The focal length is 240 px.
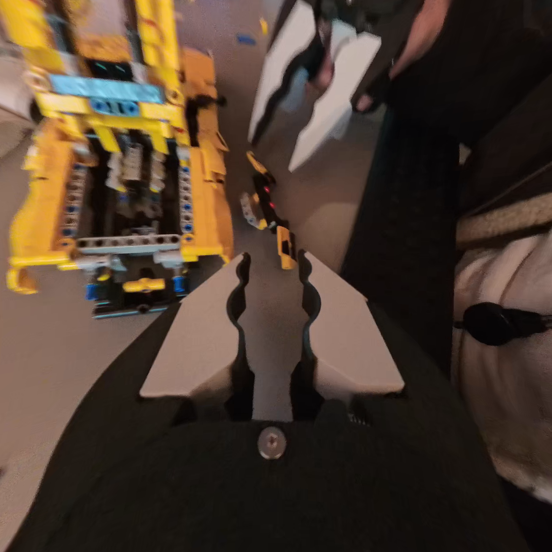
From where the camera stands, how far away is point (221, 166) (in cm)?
17.7

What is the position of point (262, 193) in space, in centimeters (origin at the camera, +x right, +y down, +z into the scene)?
(-1.2, -7.0, 20.1)

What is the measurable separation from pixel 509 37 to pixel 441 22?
59mm

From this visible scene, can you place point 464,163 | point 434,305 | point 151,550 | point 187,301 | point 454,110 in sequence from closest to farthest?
point 151,550
point 187,301
point 434,305
point 454,110
point 464,163

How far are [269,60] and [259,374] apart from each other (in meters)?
0.245

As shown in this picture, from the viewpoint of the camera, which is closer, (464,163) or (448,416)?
(448,416)

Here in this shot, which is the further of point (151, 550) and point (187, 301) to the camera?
point (187, 301)

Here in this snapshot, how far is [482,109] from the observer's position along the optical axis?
244mm

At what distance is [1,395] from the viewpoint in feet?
0.449

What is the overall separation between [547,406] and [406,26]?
0.259m

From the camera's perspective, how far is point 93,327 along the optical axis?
0.523 feet

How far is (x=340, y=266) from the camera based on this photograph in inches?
8.60

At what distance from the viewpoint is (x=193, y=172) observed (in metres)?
0.167

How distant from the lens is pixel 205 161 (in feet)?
0.572

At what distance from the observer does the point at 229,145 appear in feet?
0.814

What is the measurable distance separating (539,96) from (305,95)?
0.229 m

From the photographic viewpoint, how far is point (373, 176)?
0.254 m

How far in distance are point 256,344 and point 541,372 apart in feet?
0.604

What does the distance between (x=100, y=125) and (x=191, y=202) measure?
0.065 m

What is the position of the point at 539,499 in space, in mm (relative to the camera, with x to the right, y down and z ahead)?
(164, 139, 148)

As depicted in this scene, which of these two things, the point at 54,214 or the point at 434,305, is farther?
the point at 434,305

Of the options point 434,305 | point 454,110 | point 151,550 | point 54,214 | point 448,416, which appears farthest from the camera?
point 454,110

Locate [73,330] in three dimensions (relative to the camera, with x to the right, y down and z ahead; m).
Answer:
(-0.132, 0.035, 0.156)
